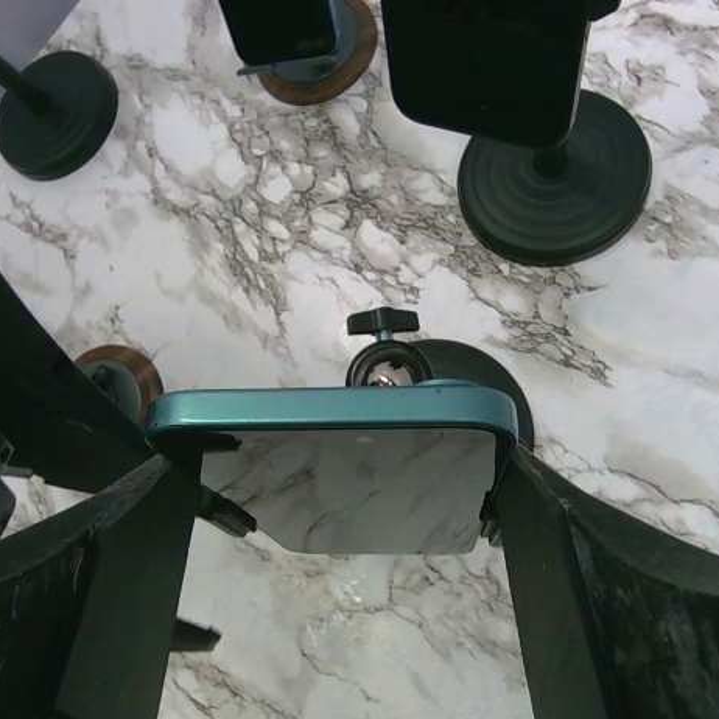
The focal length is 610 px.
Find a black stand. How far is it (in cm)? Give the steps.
Location: (547, 209)
Opposite edges: (468, 223), (648, 149)
Apparent size = √((648 − 468)² + (223 − 149)²) = 195 px
Physical size ≈ 10.9 cm
Depth = focal length × physical size ÷ apparent size = 610 × 10.9 ÷ 195 = 34.1 cm
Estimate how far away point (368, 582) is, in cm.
35.2
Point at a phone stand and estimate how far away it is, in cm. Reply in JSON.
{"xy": [298, 81], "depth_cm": 43.5}
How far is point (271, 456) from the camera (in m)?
0.127
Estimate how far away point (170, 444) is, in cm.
12.0
